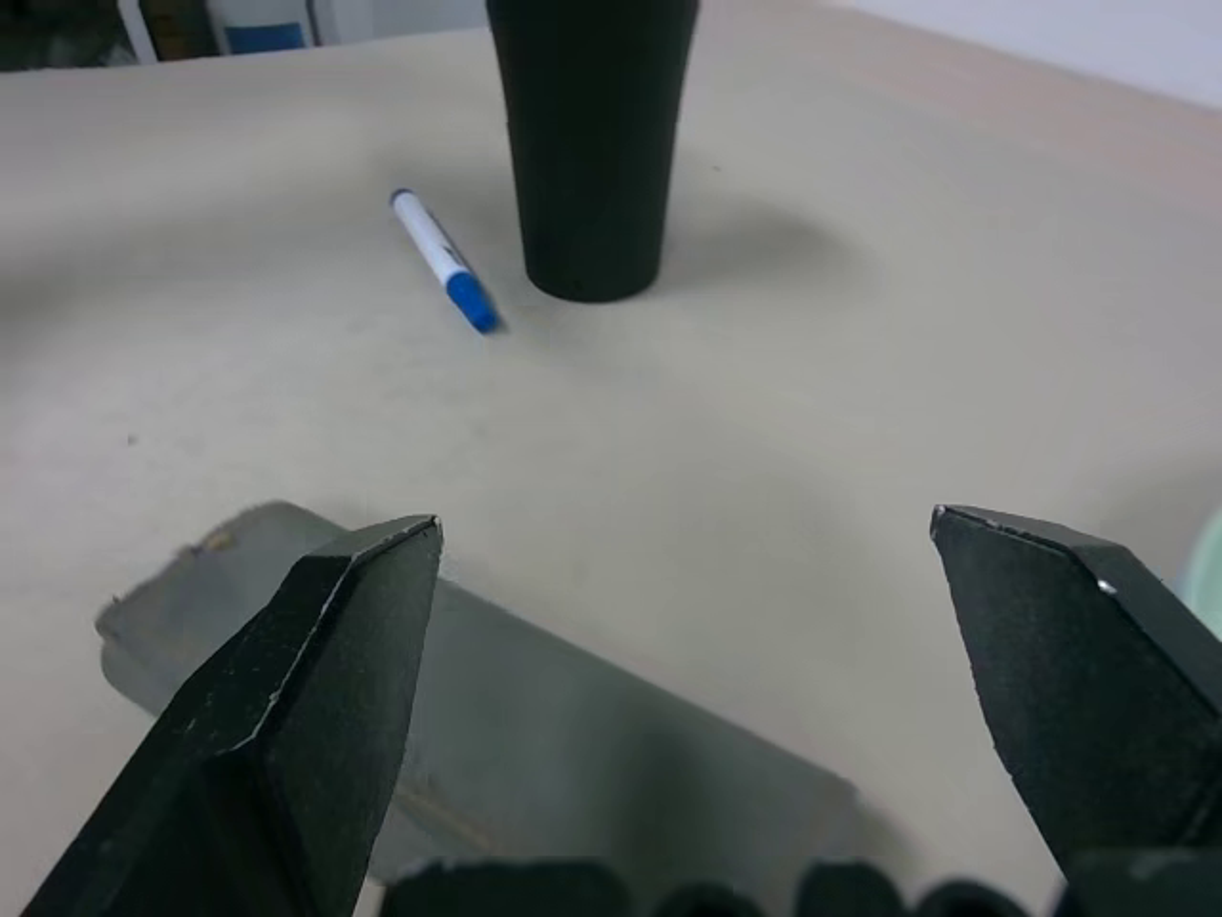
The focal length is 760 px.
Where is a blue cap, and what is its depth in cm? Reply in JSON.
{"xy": [464, 287], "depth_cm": 28.6}
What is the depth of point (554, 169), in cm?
27.4
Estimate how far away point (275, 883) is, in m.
0.064
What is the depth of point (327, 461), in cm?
23.6
